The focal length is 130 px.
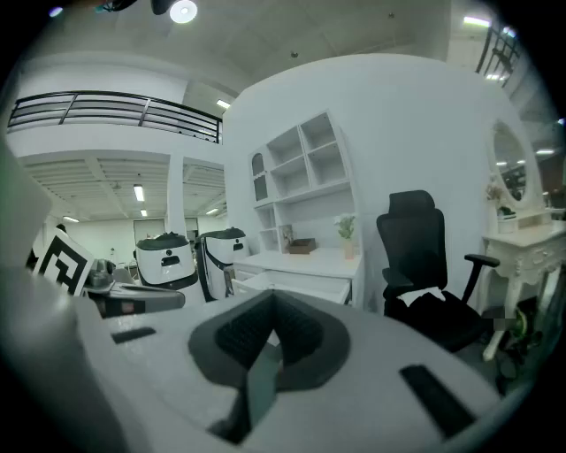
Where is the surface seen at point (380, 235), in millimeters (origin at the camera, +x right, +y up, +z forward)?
(713, -72, 780)

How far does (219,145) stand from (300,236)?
2.312 metres

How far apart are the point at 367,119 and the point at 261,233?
1512 millimetres

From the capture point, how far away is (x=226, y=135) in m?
2.207

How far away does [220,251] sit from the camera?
4.739 ft

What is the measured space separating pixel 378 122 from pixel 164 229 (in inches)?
261.51

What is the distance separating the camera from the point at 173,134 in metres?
1.560

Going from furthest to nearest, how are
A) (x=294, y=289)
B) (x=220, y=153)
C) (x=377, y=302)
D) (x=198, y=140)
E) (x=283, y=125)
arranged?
(x=220, y=153)
(x=198, y=140)
(x=283, y=125)
(x=377, y=302)
(x=294, y=289)

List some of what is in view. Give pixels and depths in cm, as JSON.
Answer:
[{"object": "drawer", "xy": [296, 286], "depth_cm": 79.7}]

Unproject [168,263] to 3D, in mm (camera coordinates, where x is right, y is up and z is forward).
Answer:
(-947, -331, 954)

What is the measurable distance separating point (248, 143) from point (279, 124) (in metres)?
0.594

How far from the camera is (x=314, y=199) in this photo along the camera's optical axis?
1.257 meters

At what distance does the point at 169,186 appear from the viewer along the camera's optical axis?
1.586 meters

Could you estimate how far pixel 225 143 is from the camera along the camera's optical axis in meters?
2.257

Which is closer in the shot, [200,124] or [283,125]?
[283,125]

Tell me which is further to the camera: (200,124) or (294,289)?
(200,124)

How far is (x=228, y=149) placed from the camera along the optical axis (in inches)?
85.57

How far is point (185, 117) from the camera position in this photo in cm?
183.6
